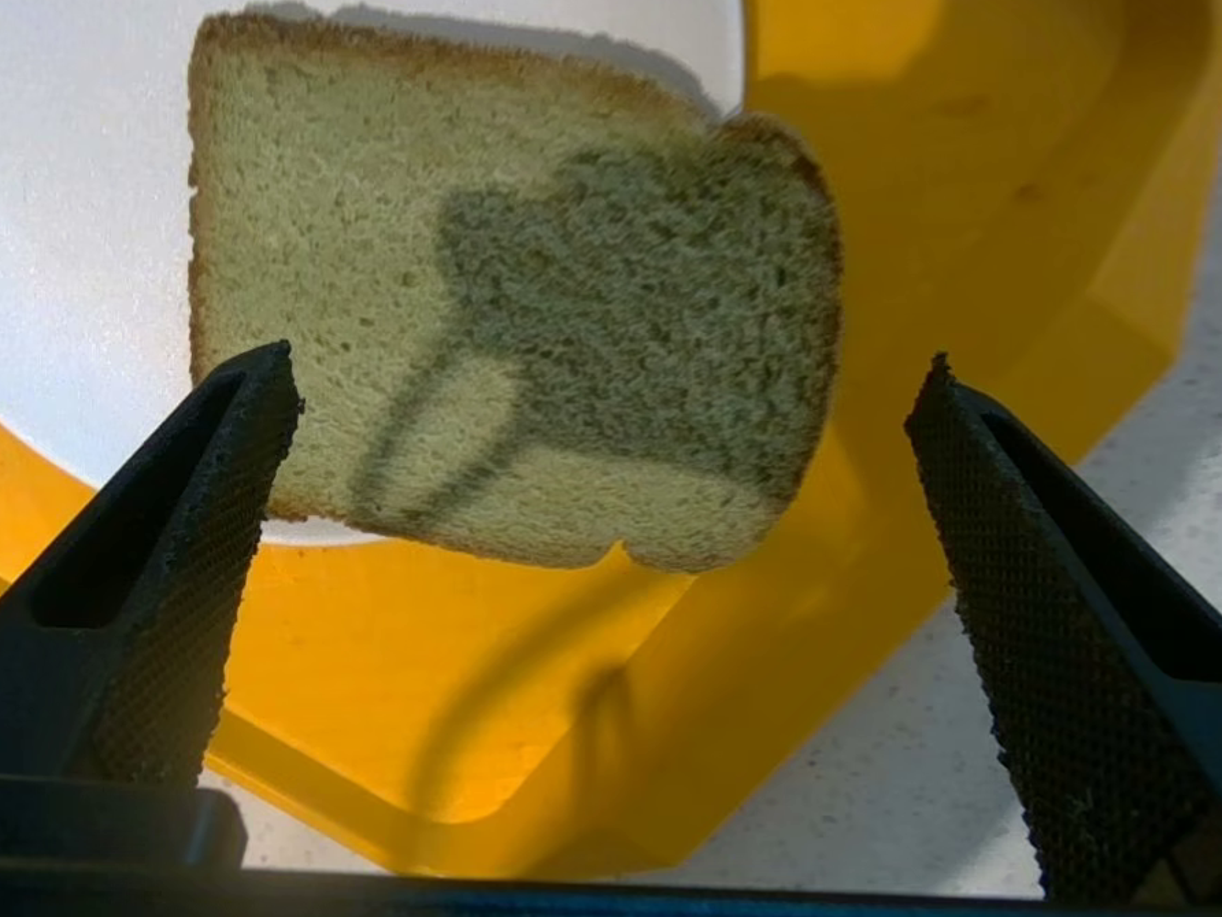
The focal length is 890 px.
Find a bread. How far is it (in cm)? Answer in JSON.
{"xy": [532, 251], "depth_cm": 16.4}
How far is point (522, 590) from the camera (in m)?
0.233
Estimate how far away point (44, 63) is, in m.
0.185
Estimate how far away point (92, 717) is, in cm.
6.7
